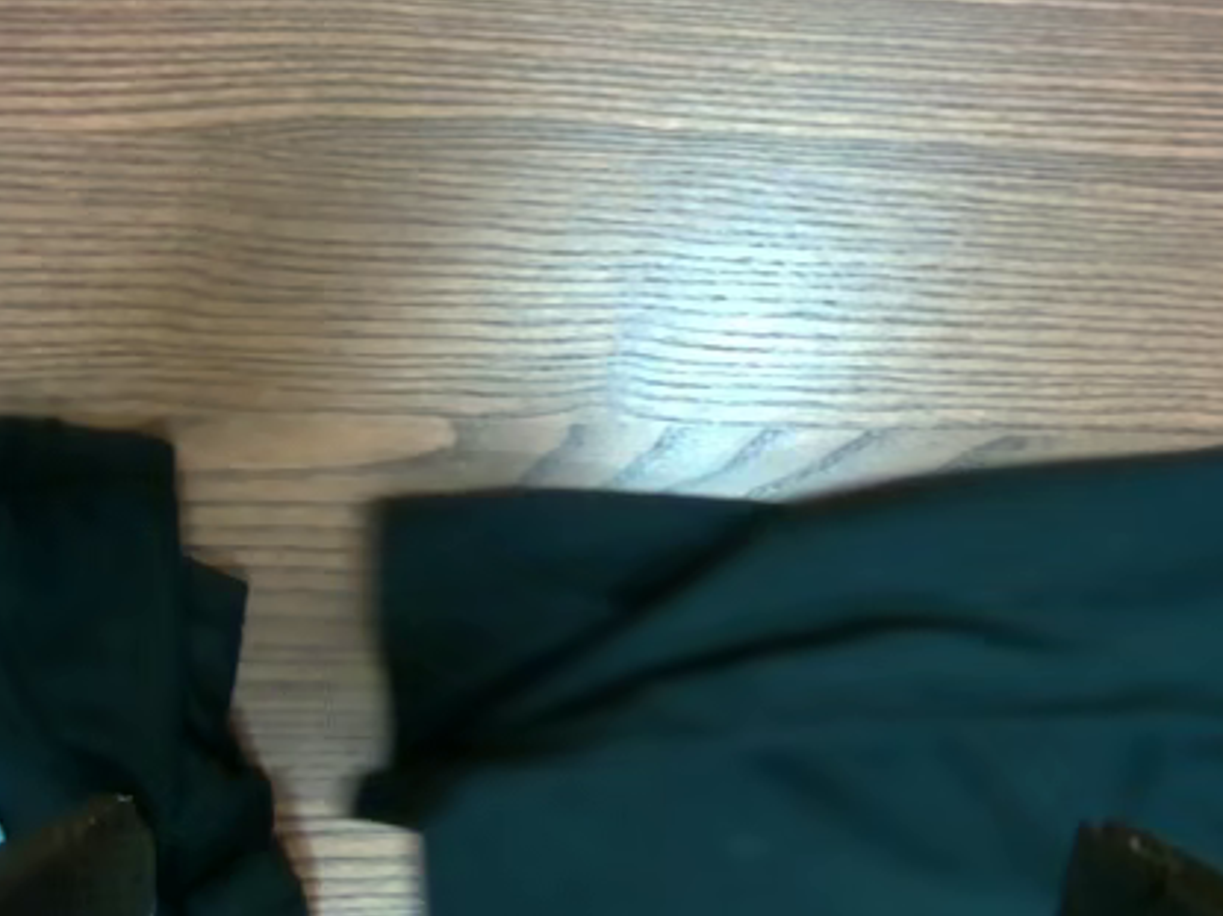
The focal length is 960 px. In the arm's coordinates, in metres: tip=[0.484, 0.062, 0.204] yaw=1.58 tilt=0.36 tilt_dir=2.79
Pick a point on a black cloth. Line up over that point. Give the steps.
Black cloth: pixel (72, 625)
Going straight down, the gripper lands at: (521, 541)
Gap right in the image ≈ -0.126 m
Gap up in the image ≈ -0.020 m
Image right, in the arm's axes = (cos(yaw), sin(yaw)) = (cos(1.58), sin(1.58)) = (-0.009, 1.000)
Image up, in the arm's axes = (-sin(yaw), cos(yaw)) = (-1.000, -0.009)
Move = gap right × image right + gap up × image up = -0.126 × (-0.009, 1.000) + (-0.020) × (-1.000, -0.009) = (0.021, -0.126) m
New position = tip + move = (0.484, 0.062) + (0.021, -0.126) = (0.505, -0.064) m
Distance to move = √(0.021² + (-0.126)²) = 0.128 m
Lined up before the move (within 0.02 m)? 0.128 ≥ 0.02, so no
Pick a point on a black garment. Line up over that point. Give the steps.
Black garment: pixel (779, 720)
Going straight down, the gripper lands at: (521, 541)
Gap right in the image ≈ 0.085 m
Gap up in the image ≈ -0.062 m
Image right, in the arm's axes = (cos(yaw), sin(yaw)) = (cos(1.58), sin(1.58)) = (-0.009, 1.000)
Image up, in the arm's axes = (-sin(yaw), cos(yaw)) = (-1.000, -0.009)
Move = gap right × image right + gap up × image up = 0.085 × (-0.009, 1.000) + (-0.062) × (-1.000, -0.009) = (0.061, 0.086) m
New position = tip + move = (0.484, 0.062) + (0.061, 0.086) = (0.545, 0.148) m
Distance to move = √(0.061² + 0.086²) = 0.105 m
Lined up before the move (within 0.02 m)? 0.105 ≥ 0.02, so no
